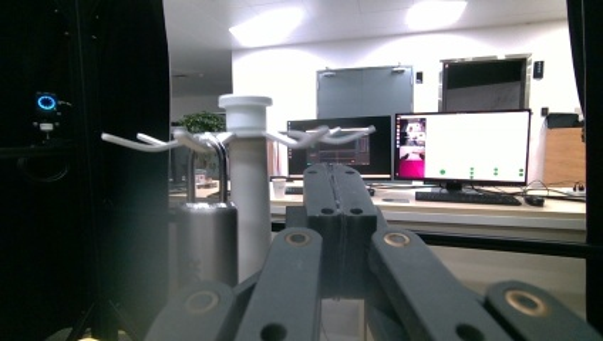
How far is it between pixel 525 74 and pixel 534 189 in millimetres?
3201

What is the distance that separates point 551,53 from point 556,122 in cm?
92.6

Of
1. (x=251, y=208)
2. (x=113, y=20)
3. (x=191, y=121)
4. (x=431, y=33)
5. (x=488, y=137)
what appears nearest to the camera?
(x=251, y=208)

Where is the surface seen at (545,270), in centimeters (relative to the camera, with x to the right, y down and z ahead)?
(98.2, 40.2, 122.7)

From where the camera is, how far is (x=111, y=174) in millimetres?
1384

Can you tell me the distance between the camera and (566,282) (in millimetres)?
1206

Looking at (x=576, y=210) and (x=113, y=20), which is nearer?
(x=576, y=210)

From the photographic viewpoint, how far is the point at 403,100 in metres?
4.406

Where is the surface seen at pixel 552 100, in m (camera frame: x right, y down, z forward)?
(3.187, -0.890, 3.868)

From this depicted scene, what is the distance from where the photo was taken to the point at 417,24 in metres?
4.113

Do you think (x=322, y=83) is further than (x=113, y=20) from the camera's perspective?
Yes

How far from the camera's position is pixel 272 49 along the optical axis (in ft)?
16.231

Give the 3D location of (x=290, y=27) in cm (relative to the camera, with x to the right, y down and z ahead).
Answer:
(-13.2, -201.0, 432.7)

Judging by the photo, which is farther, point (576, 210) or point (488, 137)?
point (488, 137)

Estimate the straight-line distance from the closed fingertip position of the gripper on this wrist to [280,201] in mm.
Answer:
1389

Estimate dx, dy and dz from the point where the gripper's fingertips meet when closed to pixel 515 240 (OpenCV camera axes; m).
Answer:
(0.621, 0.198, 0.784)

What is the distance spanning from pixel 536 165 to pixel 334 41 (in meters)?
3.104

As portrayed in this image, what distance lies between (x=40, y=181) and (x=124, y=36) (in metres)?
0.704

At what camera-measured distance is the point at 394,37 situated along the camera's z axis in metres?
4.377

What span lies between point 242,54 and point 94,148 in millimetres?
4170

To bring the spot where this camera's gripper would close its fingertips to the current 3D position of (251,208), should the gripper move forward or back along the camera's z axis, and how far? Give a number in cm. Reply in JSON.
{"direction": "forward", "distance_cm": 3.0}

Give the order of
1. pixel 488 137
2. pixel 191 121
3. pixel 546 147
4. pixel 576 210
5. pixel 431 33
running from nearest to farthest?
pixel 576 210
pixel 488 137
pixel 546 147
pixel 431 33
pixel 191 121

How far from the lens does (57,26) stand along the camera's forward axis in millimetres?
1300

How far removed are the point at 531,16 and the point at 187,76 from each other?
511.8cm

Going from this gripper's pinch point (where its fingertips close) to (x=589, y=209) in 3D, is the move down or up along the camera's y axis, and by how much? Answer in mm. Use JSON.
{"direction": "down", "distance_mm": 101}

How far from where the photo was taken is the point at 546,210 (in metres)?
1.219

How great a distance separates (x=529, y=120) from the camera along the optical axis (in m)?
1.371
